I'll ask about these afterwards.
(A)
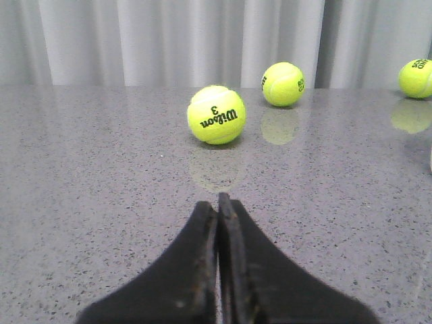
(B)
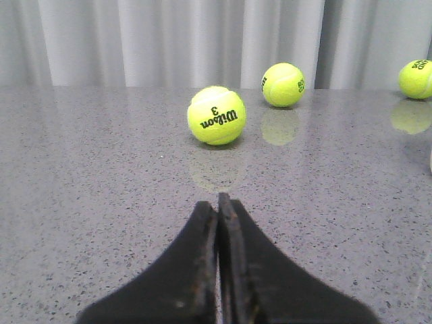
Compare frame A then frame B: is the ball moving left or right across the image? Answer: right
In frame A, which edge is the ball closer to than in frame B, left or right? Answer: left
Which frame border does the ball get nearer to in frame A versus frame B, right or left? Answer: left
